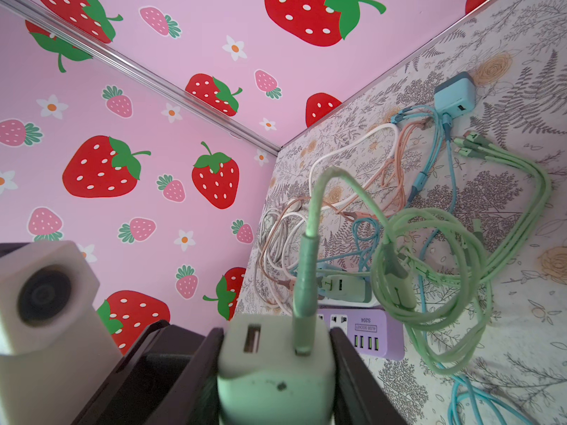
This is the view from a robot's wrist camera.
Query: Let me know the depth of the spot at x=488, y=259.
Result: 24.8 cm from the camera.
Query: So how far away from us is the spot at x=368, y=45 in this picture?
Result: Its depth is about 48.7 cm.
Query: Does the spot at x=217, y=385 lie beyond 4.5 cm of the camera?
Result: yes
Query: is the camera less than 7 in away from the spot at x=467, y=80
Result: no
